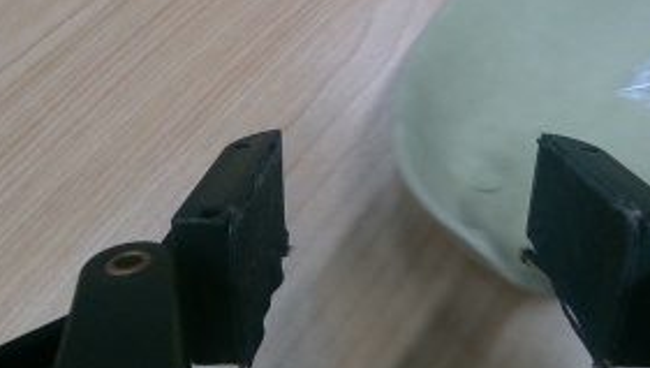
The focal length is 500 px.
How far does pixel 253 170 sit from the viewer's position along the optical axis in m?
0.08

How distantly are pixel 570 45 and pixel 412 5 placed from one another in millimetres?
46

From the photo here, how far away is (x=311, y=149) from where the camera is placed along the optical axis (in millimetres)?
136

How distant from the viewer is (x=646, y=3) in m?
0.13

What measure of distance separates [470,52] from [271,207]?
7.8cm

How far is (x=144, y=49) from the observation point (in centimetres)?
15.6

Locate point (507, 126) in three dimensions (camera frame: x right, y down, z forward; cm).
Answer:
(4.7, -1.5, 12.6)

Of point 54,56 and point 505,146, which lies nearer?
point 505,146

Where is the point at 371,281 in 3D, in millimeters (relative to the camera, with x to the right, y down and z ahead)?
(11, 23, 122)

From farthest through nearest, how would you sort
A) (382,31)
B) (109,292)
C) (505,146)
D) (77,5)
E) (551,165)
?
(77,5), (382,31), (505,146), (551,165), (109,292)

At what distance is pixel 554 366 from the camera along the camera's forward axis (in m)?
0.11

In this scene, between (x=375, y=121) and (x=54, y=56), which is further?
(x=54, y=56)

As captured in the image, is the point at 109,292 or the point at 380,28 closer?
the point at 109,292

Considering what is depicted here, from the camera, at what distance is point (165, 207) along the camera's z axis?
0.449 ft

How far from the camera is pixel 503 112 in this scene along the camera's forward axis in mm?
127

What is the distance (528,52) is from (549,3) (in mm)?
18

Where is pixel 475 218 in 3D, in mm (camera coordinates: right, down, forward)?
(37, 8, 121)

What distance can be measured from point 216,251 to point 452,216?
0.07m

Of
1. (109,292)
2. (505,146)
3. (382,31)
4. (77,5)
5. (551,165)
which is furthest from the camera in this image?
(77,5)

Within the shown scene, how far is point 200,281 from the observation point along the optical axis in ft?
0.23

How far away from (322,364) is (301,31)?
3.66 inches

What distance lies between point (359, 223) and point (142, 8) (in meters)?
0.10

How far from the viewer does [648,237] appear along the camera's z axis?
6.5 cm
